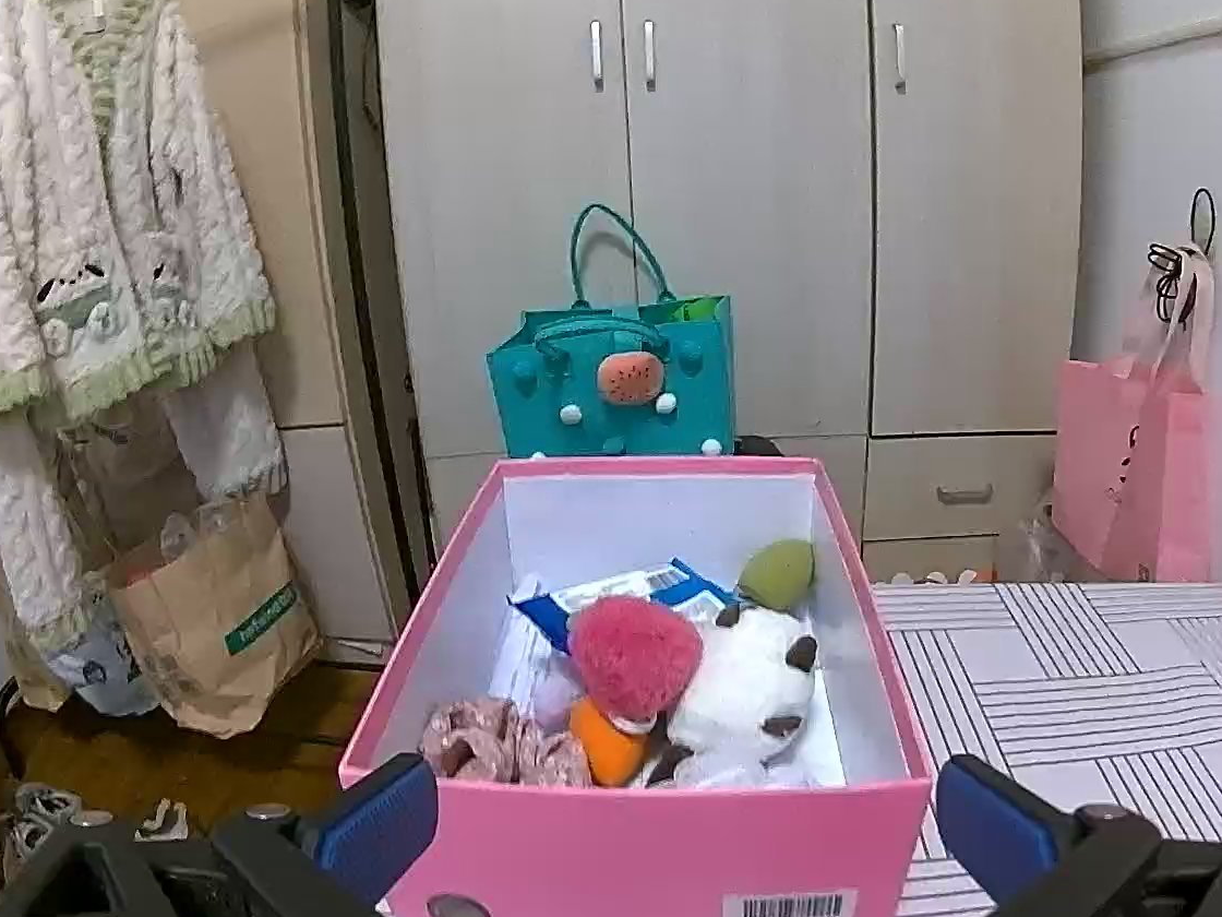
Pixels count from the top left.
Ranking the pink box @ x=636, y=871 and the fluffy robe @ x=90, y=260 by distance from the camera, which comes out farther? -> The fluffy robe.
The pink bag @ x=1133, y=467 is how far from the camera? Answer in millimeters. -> 884 millimeters.
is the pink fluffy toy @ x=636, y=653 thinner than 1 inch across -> No.
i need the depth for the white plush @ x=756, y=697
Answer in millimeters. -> 383 millimeters.
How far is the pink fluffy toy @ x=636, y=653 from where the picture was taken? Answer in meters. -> 0.380 meters.
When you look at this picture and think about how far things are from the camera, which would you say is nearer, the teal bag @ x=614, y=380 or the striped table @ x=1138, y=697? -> The striped table.
